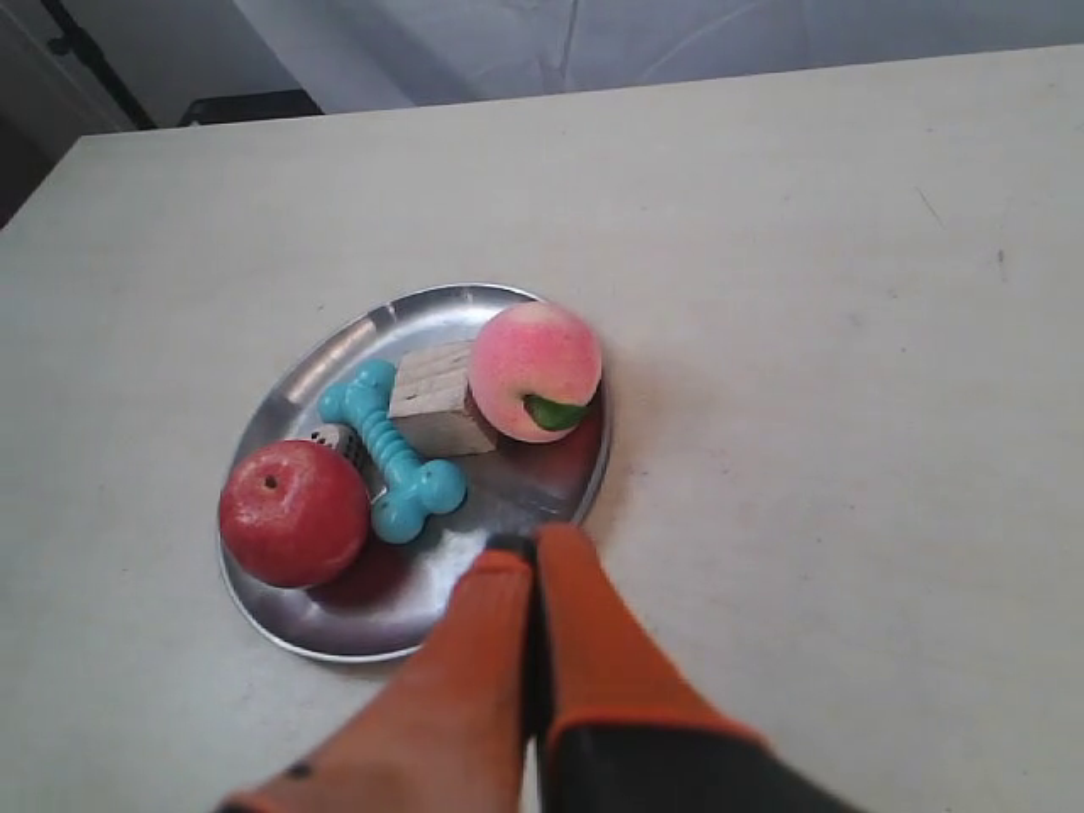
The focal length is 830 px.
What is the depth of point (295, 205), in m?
0.762
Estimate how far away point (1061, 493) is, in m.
0.387
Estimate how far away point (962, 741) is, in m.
0.344
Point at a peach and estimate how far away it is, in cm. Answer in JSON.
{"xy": [536, 354], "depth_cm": 44.5}
